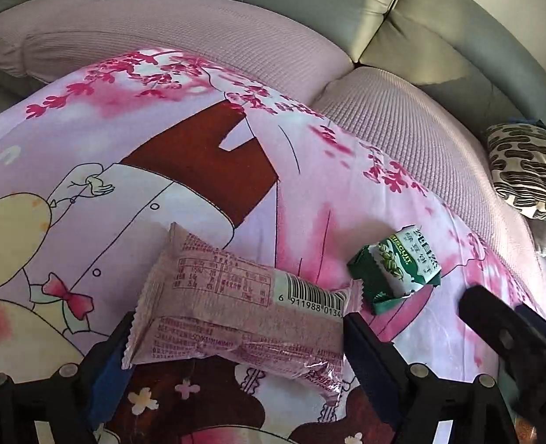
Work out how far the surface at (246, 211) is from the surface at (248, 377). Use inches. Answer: 3.5 inches
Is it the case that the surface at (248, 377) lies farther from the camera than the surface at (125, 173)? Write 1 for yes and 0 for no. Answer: 0
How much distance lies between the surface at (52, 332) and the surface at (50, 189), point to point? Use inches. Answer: 3.1 inches
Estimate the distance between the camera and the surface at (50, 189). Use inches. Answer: 4.4 inches
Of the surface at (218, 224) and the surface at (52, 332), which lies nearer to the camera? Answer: the surface at (52, 332)
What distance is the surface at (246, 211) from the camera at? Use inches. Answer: 5.9 inches
